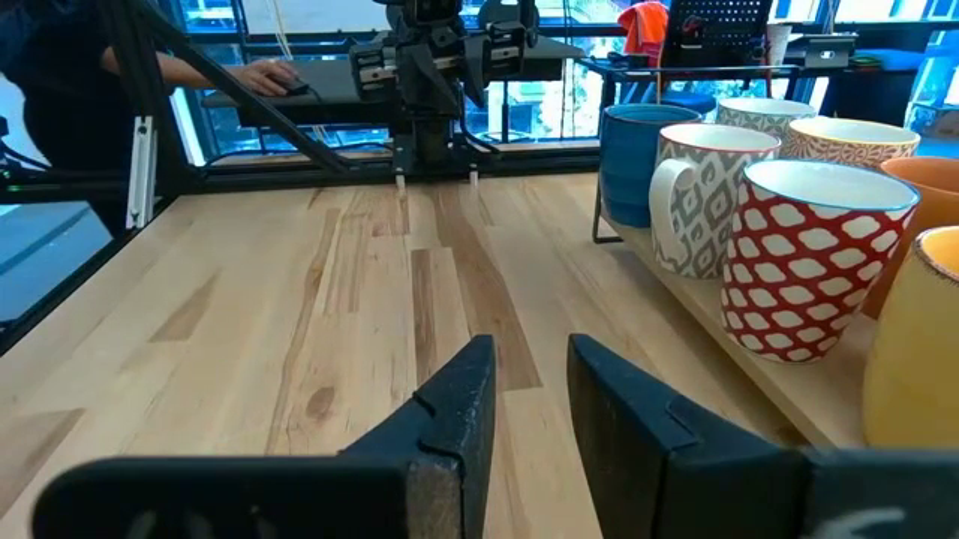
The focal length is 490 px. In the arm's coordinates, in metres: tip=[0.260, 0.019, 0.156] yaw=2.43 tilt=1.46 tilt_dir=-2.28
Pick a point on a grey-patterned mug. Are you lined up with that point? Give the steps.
Grey-patterned mug: pixel (708, 151)
Spot straight below the gripper: below the picture
Error right in the picture ≈ 0.138 m
Error up in the picture ≈ 0.242 m
Picture right, in the arm's axes = (cos(yaw), sin(yaw)) = (cos(2.43), sin(2.43)) = (-0.757, 0.653)
Picture up, in the arm's axes = (-sin(yaw), cos(yaw)) = (-0.653, -0.757)
Move = error right · picture right + error up · picture up = 0.138 · (-0.757, 0.653) + 0.242 · (-0.653, -0.757) = (-0.262, -0.093) m
New position = tip + move = (0.260, 0.019) + (-0.262, -0.093) = (-0.002, -0.074) m
Length of the move = √((-0.262)² + (-0.093)²) = 0.278 m
Lined up (within 0.02 m)? 0.278 ≥ 0.02, so no
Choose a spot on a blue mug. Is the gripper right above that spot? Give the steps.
Blue mug: pixel (634, 122)
Spot straight below the gripper: below the picture
Error right in the picture ≈ 0.113 m
Error up in the picture ≈ 0.336 m
Picture right, in the arm's axes = (cos(yaw), sin(yaw)) = (cos(2.43), sin(2.43)) = (-0.757, 0.653)
Picture up, in the arm's axes = (-sin(yaw), cos(yaw)) = (-0.653, -0.757)
Move = error right · picture right + error up · picture up = 0.113 · (-0.757, 0.653) + 0.336 · (-0.653, -0.757) = (-0.305, -0.181) m
New position = tip + move = (0.260, 0.019) + (-0.305, -0.181) = (-0.045, -0.162) m
Length of the move = √((-0.305)² + (-0.181)²) = 0.355 m
Lined up (within 0.02 m)? 0.355 ≥ 0.02, so no
